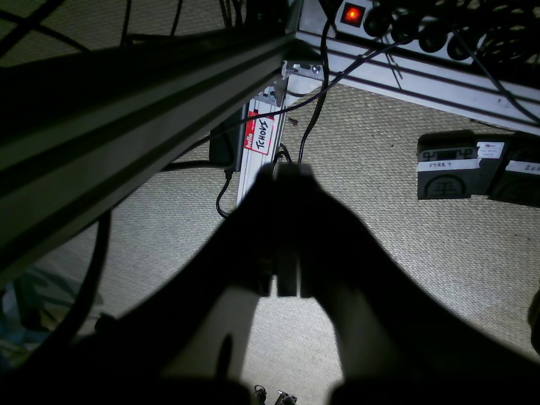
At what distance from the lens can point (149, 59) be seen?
0.211m

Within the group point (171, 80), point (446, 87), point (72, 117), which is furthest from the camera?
point (446, 87)

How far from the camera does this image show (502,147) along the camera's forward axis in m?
0.476

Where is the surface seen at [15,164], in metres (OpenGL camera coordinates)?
(-0.099, 0.015, -0.128)

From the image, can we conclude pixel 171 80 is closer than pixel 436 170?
Yes

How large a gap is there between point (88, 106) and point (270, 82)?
0.321 metres

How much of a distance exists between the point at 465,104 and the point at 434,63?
0.079m

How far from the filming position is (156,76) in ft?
0.659

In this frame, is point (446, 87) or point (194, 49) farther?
point (446, 87)

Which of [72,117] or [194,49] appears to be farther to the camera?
[194,49]

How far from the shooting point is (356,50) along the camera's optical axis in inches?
17.62

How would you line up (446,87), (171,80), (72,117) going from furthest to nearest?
1. (446,87)
2. (171,80)
3. (72,117)

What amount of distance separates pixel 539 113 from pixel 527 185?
0.442ft

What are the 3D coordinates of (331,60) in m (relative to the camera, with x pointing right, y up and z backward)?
(0.094, 0.218, -0.467)

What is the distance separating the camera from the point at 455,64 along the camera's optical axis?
16.43 inches

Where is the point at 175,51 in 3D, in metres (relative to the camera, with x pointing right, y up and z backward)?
(-0.070, 0.112, -0.235)

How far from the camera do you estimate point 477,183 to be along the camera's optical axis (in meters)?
0.516

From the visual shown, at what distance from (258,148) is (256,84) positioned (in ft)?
0.738

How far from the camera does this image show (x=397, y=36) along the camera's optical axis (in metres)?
0.420

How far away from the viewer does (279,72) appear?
18.01 inches

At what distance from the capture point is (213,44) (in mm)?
277

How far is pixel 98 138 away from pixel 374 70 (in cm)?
41.7

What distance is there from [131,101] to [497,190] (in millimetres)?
586
